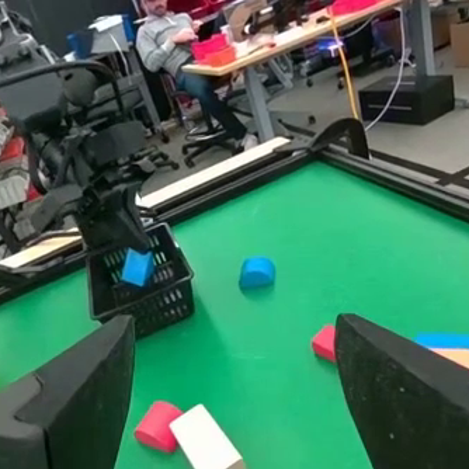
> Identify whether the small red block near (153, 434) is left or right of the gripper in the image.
left
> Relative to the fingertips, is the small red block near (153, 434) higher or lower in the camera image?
lower
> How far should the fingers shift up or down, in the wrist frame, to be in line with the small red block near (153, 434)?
down 19.1 cm
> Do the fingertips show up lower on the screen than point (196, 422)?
no
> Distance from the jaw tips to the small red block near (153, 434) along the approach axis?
roughly 17.7 cm
